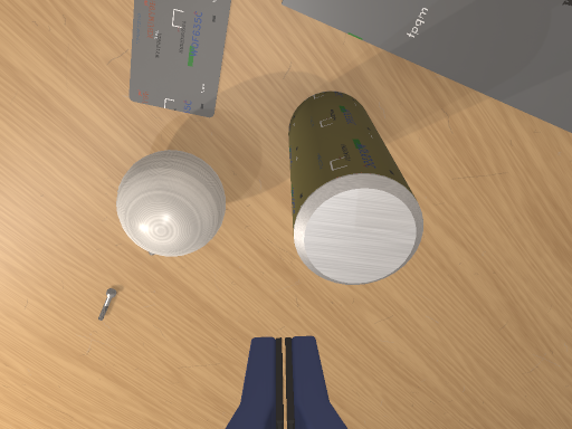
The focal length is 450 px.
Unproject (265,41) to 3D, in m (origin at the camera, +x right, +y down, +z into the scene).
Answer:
(-0.012, -0.103, 0.272)

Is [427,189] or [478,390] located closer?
[427,189]

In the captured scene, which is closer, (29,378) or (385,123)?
(385,123)

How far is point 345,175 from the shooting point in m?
0.173

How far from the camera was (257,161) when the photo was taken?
30.9 cm

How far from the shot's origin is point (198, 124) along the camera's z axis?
0.296 meters

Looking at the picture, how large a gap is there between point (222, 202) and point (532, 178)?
216 mm

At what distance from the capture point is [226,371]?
1.340 ft

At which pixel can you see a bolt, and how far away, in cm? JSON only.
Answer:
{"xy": [108, 298], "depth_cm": 35.9}

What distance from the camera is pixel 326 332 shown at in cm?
38.7

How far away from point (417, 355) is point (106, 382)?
0.923 ft

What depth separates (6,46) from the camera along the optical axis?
0.890 ft

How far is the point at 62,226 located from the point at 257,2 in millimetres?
210

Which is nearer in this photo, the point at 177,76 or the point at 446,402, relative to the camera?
the point at 177,76

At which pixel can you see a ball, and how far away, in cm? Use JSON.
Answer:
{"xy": [171, 202], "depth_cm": 25.4}

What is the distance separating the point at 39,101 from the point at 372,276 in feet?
0.776

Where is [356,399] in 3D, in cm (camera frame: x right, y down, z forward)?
(6.7, 17.5, 42.9)

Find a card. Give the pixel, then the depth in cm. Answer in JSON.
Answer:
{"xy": [178, 54], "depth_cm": 27.4}

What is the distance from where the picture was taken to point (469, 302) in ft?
1.221

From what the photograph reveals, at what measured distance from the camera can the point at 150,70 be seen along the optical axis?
0.278m

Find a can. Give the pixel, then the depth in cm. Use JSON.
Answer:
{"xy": [348, 194], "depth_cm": 17.2}
